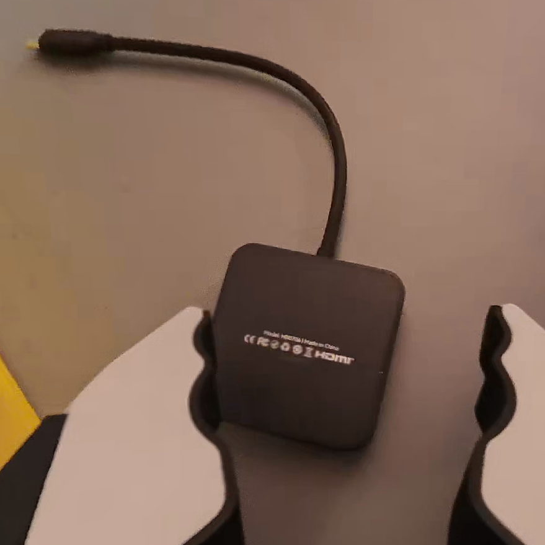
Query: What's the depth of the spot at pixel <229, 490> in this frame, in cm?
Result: 7.3 centimetres
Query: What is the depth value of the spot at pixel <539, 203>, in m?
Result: 0.174 metres
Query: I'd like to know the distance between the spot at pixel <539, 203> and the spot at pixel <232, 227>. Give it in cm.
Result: 11.4 centimetres
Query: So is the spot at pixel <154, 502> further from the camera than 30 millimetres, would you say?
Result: yes
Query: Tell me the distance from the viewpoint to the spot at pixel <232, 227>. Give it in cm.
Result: 19.6 centimetres
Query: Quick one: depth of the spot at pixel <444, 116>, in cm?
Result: 19.4 centimetres
